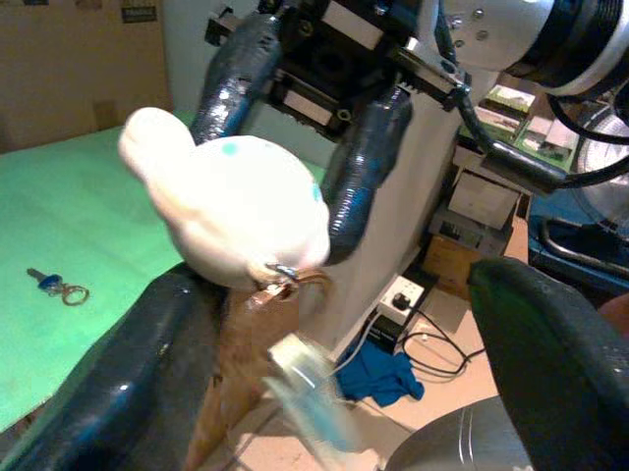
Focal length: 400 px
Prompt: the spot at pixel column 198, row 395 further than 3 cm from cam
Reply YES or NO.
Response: YES.

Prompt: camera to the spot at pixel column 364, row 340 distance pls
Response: 105.0 cm.

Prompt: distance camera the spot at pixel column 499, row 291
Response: 8.6 cm.

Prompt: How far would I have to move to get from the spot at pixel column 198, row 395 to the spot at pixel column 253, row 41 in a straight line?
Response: 9.9 cm.

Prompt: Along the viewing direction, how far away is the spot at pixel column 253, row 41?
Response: 11.8 cm.

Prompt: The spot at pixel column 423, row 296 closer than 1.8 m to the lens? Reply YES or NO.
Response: YES.

